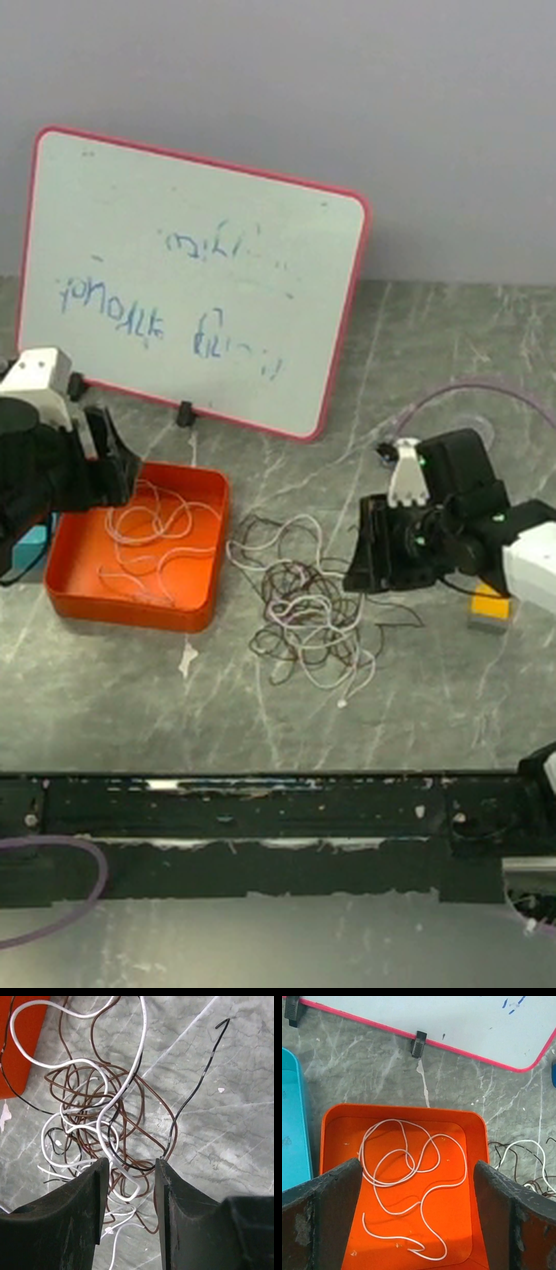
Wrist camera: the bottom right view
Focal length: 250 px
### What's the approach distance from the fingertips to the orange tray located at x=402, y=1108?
Around 10.9 centimeters to go.

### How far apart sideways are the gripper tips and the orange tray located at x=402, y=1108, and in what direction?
Estimate: 2.1 centimeters to the left.

